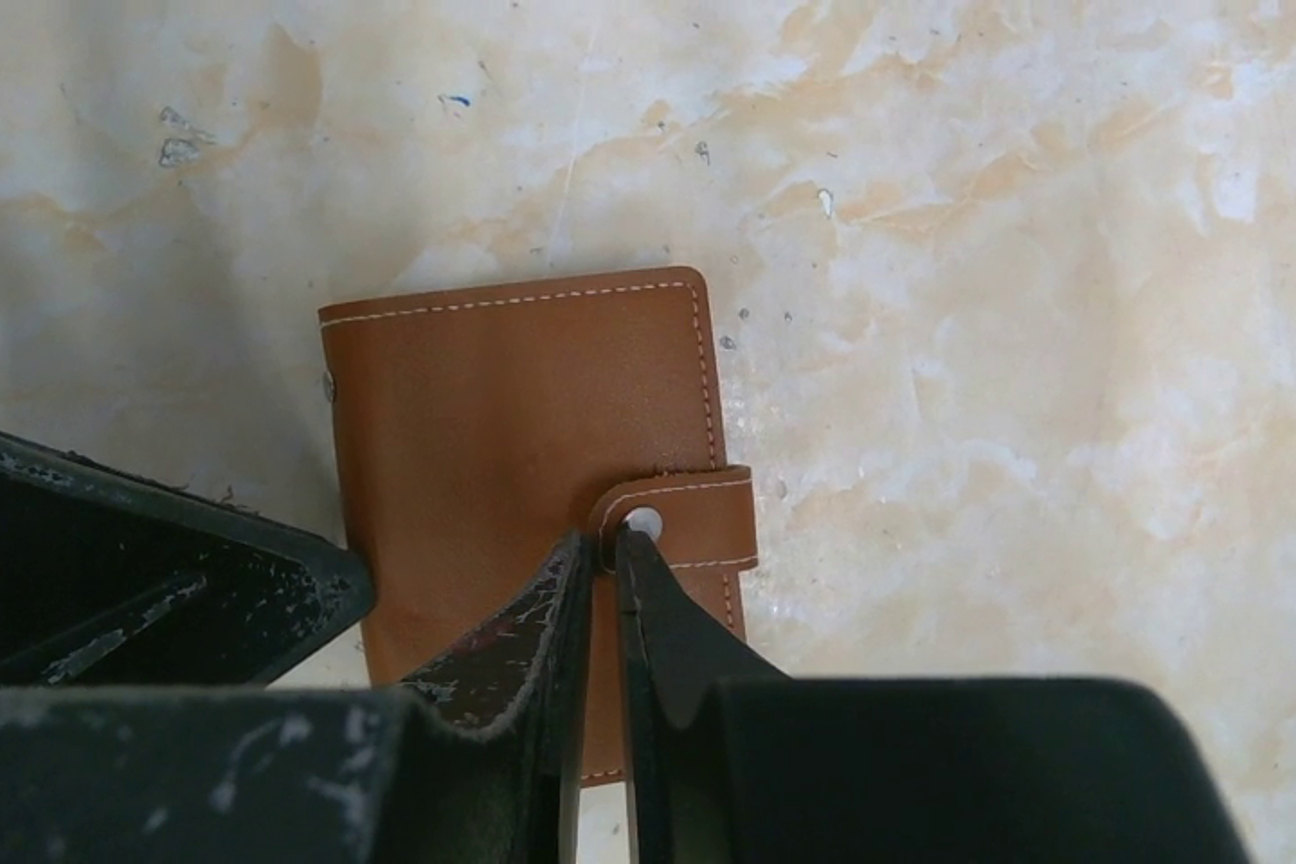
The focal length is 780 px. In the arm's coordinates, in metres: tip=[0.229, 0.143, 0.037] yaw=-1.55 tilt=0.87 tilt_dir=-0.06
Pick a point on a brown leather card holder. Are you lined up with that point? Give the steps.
Brown leather card holder: pixel (528, 404)
Spot straight below the gripper: (603, 538)
Offset right in the picture ≈ -0.015 m
Offset up in the picture ≈ 0.027 m
Picture right, in the arm's axes = (cos(yaw), sin(yaw)) = (cos(-1.55), sin(-1.55)) = (0.021, -1.000)
Picture up, in the arm's axes = (-sin(yaw), cos(yaw)) = (1.000, 0.021)
Move = offset right · picture right + offset up · picture up = -0.015 · (0.021, -1.000) + 0.027 · (1.000, 0.021) = (0.027, 0.016) m
Target = tip + move = (0.229, 0.143) + (0.027, 0.016) = (0.256, 0.159) m
Length of the move = √(0.027² + 0.016²) = 0.031 m
Lined up (within 0.02 m)? 0.031 ≥ 0.02, so no
